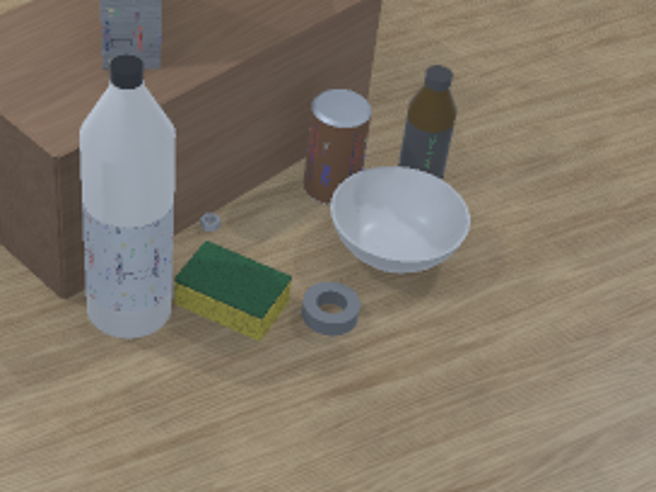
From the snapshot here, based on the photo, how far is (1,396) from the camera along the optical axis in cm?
125.9

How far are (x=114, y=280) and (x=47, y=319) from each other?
0.363 ft

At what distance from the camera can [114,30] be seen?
129.5 centimetres

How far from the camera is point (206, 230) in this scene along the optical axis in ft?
4.754

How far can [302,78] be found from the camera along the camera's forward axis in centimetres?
145.9

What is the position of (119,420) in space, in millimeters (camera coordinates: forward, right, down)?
(1253, -201, 167)

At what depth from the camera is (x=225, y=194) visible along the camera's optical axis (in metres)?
1.472

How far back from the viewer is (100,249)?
124.9 centimetres

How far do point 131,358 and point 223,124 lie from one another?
269 mm

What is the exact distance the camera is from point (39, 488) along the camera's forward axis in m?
1.189

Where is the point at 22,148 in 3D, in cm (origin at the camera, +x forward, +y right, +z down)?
(126.0, -29.7, -9.5)

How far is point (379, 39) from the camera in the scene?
5.729 ft

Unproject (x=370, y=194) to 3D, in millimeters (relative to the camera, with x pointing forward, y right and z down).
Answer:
(1481, 46, -59)

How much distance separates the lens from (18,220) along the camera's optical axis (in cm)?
134.5

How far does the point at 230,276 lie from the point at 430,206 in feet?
0.861
